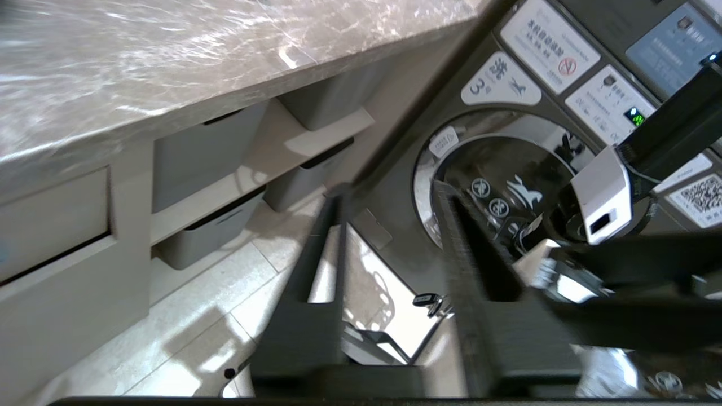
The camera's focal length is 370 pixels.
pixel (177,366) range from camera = 98.4 centimetres.
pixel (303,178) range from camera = 113.8 centimetres.
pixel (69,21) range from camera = 34.2 centimetres.
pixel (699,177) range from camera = 73.5 centimetres.
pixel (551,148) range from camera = 87.3 centimetres.
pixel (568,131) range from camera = 83.4 centimetres.
